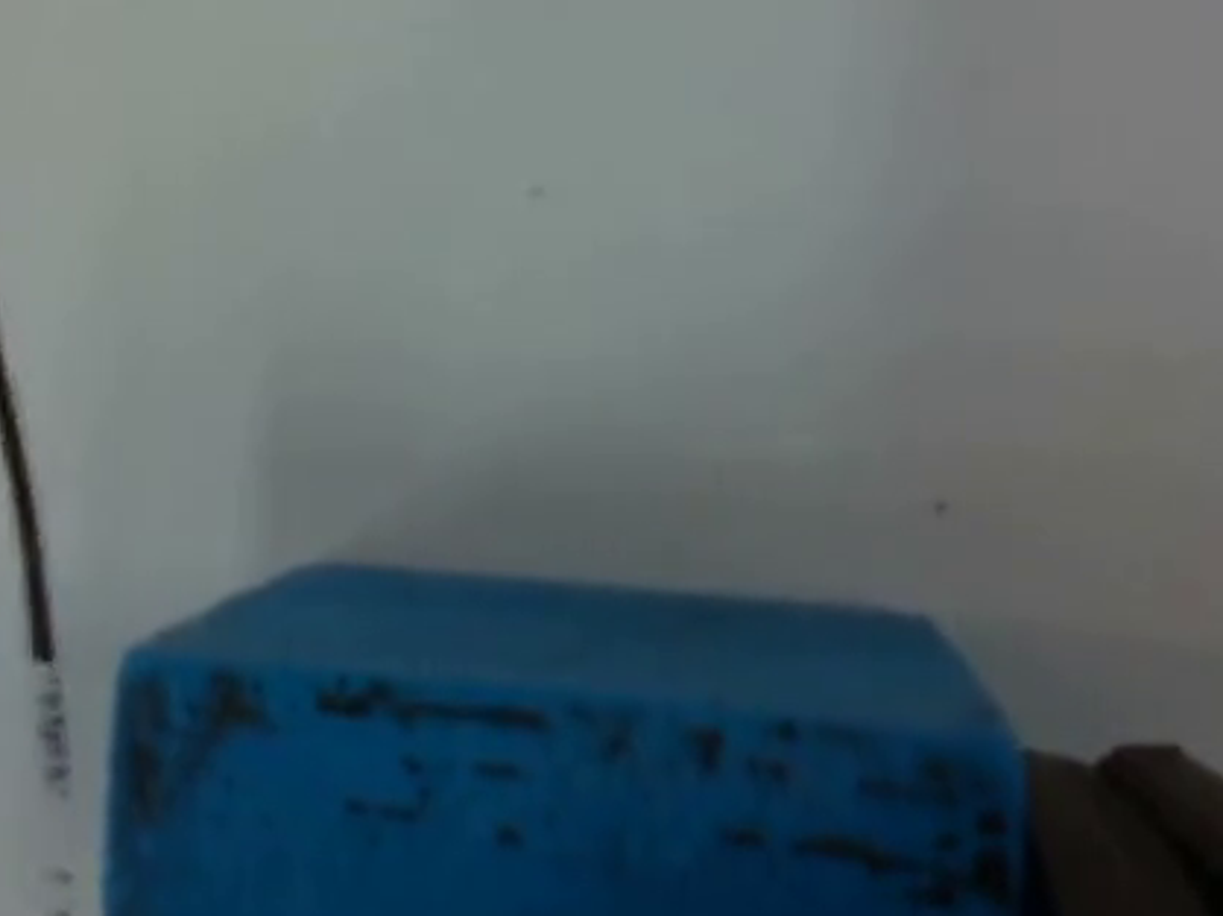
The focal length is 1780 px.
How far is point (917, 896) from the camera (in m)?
0.093
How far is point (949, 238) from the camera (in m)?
0.142
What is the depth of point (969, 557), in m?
0.142
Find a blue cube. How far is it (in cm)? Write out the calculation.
Pixel: (551, 820)
Endpoints: (109, 809), (1025, 809)
Apparent span = 1025 - 109 = 916 px
Actual span ≈ 4.9 cm
Depth = focal length * actual span / apparent span = 1780 * 4.9 / 916 = 9.5 cm
